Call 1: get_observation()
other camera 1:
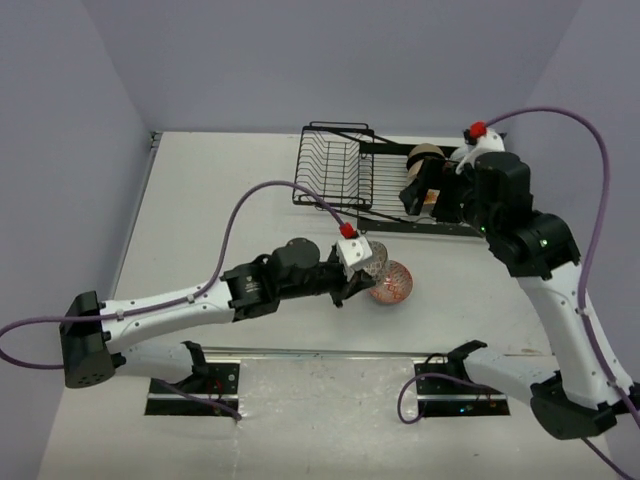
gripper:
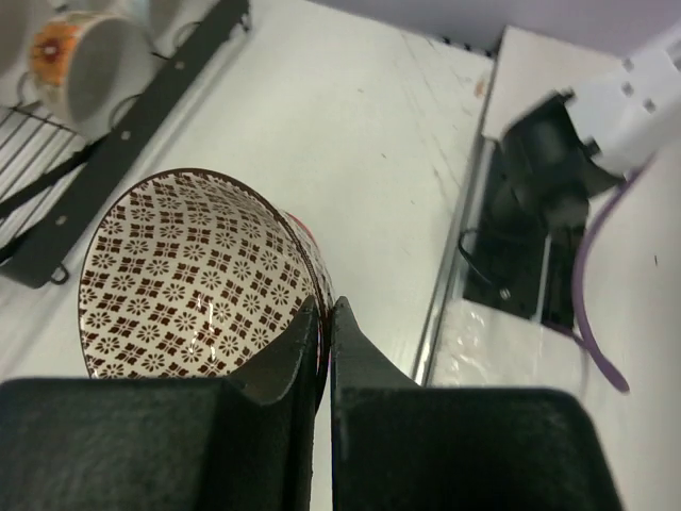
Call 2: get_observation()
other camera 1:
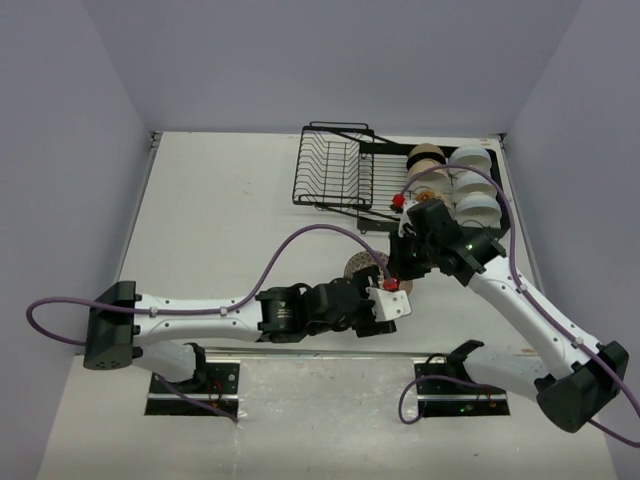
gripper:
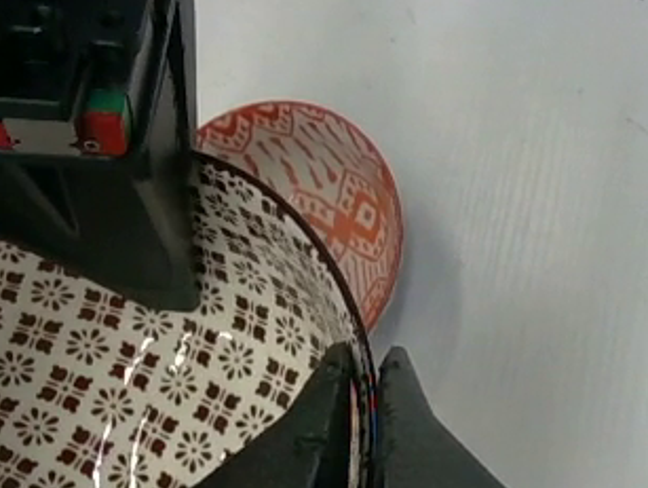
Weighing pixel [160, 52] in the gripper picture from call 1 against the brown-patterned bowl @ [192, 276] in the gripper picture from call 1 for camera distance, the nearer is the brown-patterned bowl @ [192, 276] in the gripper picture from call 1.
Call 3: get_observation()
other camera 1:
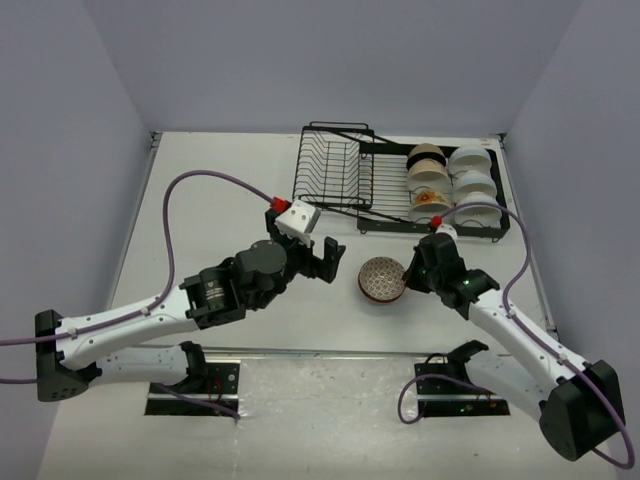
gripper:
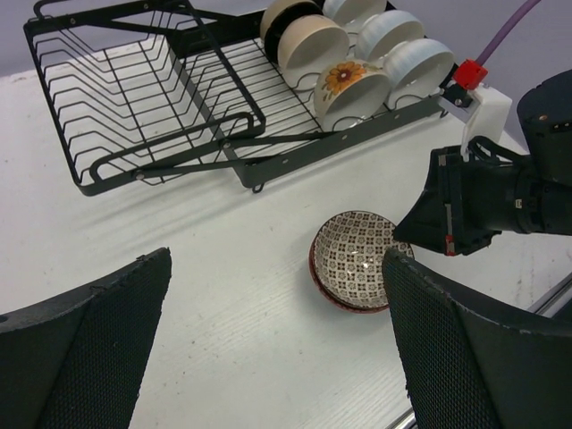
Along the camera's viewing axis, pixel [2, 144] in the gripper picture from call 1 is 41.3 cm out.
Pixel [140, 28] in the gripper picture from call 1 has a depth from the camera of 38.9 cm.
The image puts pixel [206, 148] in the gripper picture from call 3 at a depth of 37.5 cm.
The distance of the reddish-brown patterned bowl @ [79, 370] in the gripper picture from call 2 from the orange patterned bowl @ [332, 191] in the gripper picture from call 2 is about 16.6 cm.
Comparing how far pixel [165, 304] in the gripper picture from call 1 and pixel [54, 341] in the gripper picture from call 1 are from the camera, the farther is pixel [54, 341] in the gripper picture from call 1.
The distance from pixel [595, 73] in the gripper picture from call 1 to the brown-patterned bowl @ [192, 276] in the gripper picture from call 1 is 59.2 cm.
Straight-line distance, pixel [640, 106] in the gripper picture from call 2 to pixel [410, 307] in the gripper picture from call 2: 12.6 cm.
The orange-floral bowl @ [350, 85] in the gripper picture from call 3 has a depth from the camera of 45.2 cm.
